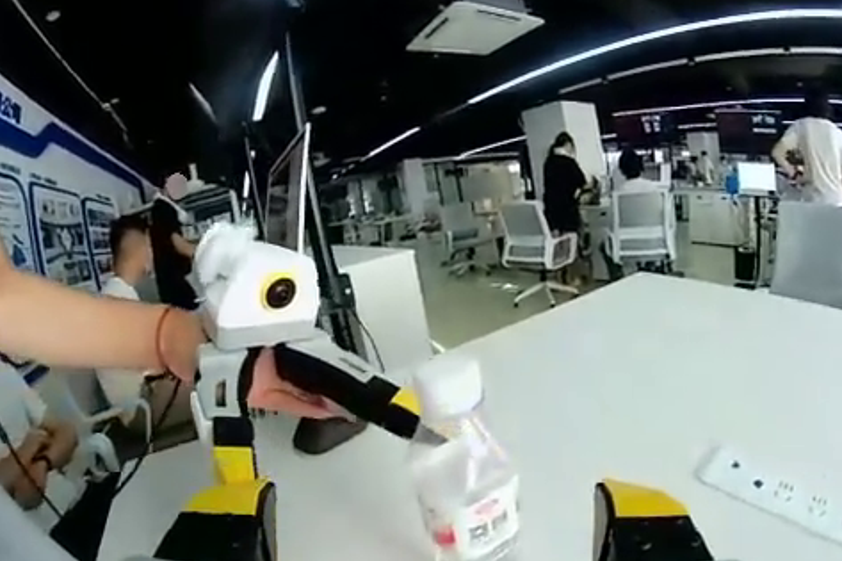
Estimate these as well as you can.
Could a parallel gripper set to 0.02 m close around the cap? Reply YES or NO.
NO.
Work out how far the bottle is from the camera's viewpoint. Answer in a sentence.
The depth is 0.168 m.
